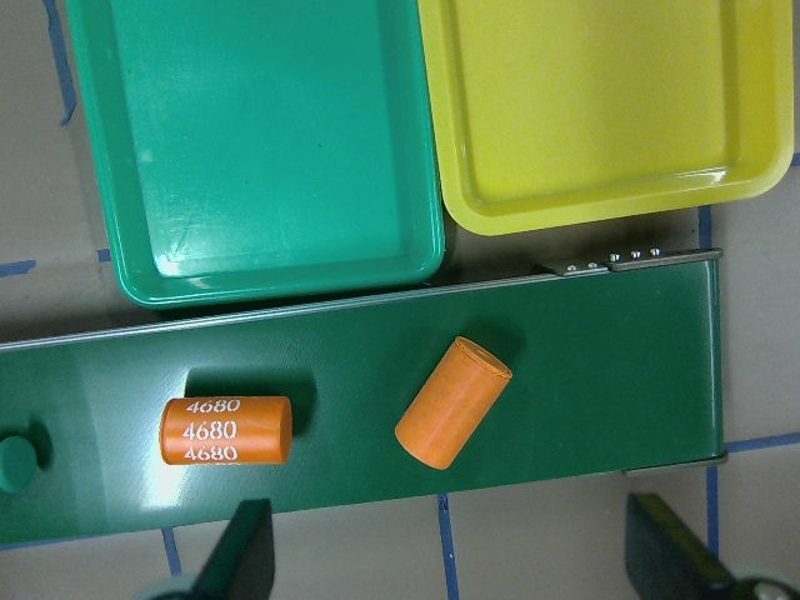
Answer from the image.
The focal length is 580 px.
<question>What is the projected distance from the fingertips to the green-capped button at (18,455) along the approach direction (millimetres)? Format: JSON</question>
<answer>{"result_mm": 241}</answer>
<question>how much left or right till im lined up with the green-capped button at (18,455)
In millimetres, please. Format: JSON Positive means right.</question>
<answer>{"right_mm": -285}</answer>
